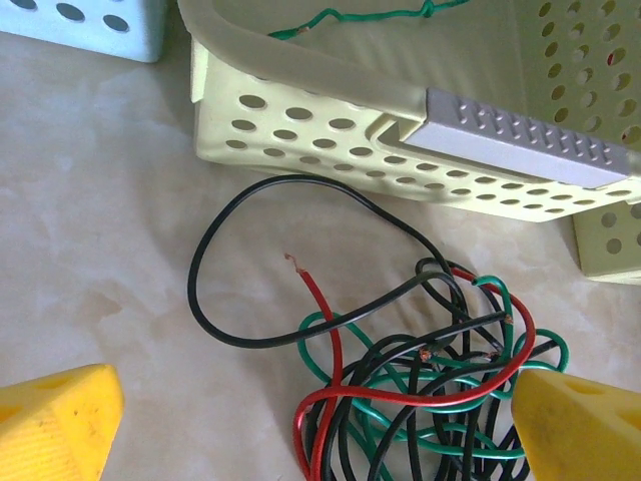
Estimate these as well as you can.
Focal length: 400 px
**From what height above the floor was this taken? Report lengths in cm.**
15.8 centimeters.

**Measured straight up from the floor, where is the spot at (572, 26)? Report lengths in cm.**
3.6 centimeters.

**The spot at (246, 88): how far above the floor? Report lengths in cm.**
6.1 centimeters.

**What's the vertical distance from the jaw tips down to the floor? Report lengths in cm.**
6.5 centimeters.

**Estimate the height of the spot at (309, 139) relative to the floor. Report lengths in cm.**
4.0 centimeters.

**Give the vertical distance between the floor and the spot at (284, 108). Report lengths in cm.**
5.6 centimeters.

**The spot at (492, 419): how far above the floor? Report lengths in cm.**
0.0 centimeters.

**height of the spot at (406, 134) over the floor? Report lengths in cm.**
7.5 centimeters.

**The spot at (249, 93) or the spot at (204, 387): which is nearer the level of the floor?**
The spot at (204, 387).

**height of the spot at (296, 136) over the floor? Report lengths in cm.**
4.0 centimeters.

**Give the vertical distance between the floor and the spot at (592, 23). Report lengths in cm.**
4.6 centimeters.

